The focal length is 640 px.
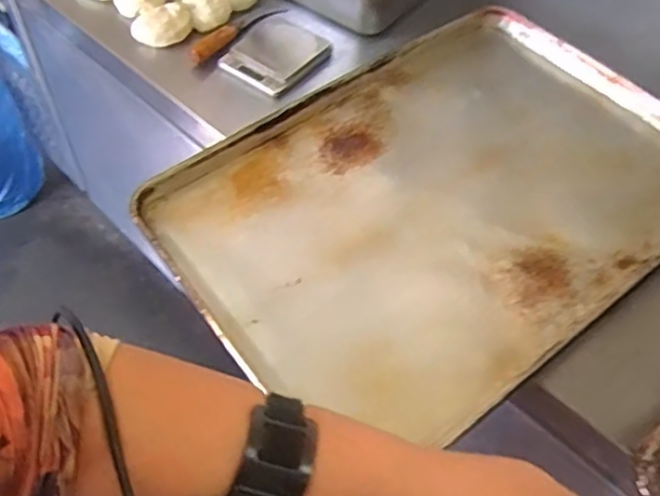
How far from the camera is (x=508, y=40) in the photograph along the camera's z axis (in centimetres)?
90.2

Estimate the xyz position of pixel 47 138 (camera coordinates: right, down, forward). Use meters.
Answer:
(-0.683, -0.265, 1.491)

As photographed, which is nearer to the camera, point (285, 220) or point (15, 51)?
point (285, 220)

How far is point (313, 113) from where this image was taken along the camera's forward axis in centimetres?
79.7

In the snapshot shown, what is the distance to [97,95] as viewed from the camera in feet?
4.05

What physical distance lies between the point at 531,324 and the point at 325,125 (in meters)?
0.33

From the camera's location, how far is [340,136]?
2.585 ft

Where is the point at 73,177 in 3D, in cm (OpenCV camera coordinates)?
(-64.5, -17.7, 156.5)

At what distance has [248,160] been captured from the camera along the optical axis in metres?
0.77

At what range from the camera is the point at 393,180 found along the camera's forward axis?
744mm

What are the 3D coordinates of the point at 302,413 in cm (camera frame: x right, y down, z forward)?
(-1.5, 8.7, 35.0)

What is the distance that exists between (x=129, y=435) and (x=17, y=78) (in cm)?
128.0

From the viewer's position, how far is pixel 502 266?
27.22 inches

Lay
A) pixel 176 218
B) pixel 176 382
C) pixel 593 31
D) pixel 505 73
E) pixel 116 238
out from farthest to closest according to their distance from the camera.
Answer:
1. pixel 116 238
2. pixel 593 31
3. pixel 505 73
4. pixel 176 218
5. pixel 176 382

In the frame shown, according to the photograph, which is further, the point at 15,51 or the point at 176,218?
the point at 15,51

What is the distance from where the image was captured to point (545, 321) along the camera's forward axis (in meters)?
0.66

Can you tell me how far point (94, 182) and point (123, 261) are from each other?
0.703ft

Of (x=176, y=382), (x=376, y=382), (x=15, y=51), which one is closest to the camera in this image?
(x=176, y=382)

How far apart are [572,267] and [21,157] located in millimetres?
1371

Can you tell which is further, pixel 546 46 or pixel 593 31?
pixel 593 31

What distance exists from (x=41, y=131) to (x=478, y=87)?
42.81 inches

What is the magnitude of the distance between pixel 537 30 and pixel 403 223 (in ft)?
1.29

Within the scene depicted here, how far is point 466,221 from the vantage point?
0.72m
